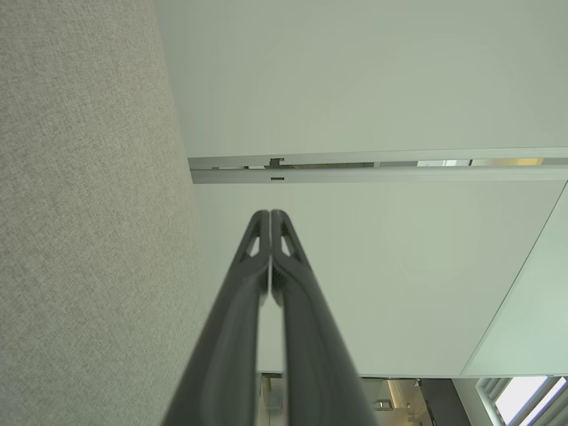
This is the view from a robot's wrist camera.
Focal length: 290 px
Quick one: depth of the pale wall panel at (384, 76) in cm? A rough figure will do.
61 centimetres.
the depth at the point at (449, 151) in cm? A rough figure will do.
70 centimetres.
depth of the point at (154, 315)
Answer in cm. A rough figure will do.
30 centimetres.
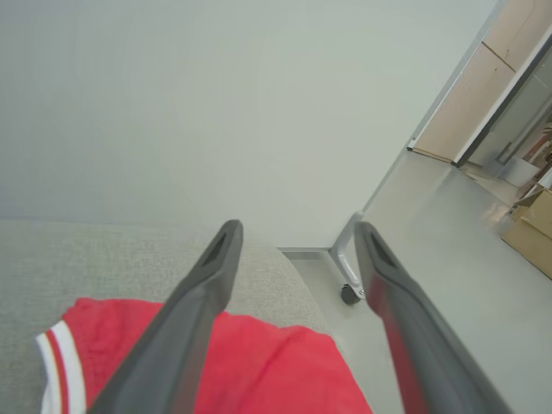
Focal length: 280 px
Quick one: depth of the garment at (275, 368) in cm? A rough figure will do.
18 centimetres.
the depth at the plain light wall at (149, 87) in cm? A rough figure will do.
46 centimetres.
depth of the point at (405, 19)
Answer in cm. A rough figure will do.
56 centimetres.
